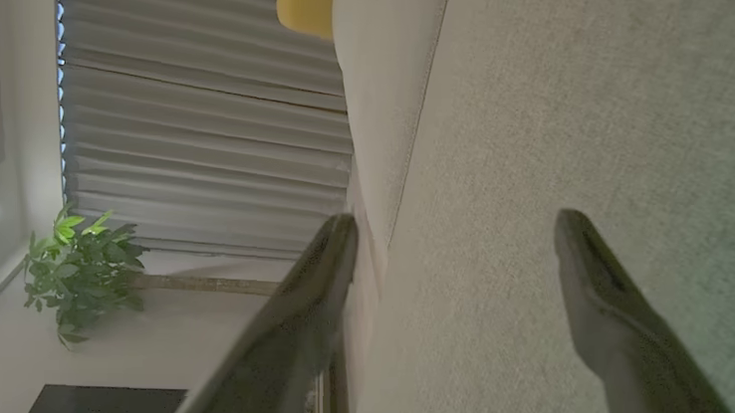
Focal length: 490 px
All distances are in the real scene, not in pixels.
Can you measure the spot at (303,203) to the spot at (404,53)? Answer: 358.9 cm
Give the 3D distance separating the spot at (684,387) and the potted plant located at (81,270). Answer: 367.6 cm
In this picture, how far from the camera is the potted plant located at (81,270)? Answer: 327.4 cm
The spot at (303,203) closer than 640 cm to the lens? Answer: yes
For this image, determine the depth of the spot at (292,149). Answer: 396.9 cm
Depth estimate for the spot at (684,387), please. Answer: 6.4 cm
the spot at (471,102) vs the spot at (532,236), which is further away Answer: the spot at (471,102)
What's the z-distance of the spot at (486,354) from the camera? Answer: 21.3 cm
